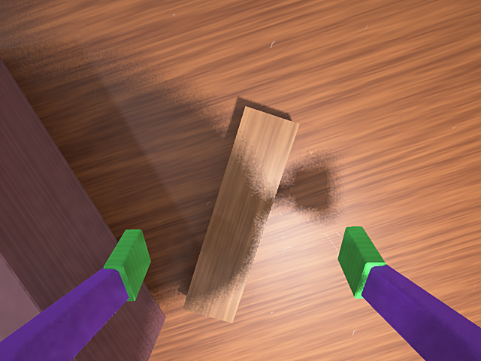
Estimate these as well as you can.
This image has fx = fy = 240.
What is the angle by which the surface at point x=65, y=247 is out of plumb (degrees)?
Approx. 0°
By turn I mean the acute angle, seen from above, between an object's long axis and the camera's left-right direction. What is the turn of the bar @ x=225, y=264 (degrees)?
Approx. 72°
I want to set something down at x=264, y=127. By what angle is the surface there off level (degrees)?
Approx. 0°
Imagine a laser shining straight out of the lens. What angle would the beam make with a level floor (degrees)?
Approx. 83°
